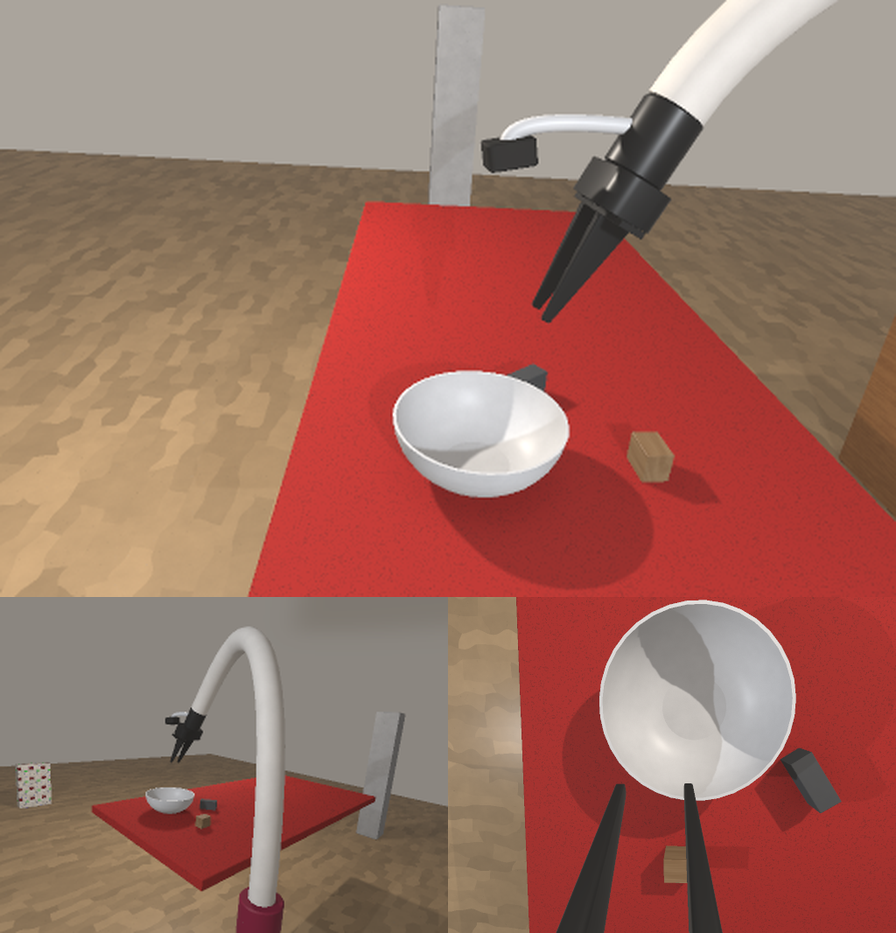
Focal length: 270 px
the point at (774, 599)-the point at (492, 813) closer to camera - the point at (774, 599)
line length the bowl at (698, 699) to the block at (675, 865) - 19.3 cm
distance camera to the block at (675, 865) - 31.7 cm
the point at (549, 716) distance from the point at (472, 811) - 105.7 cm
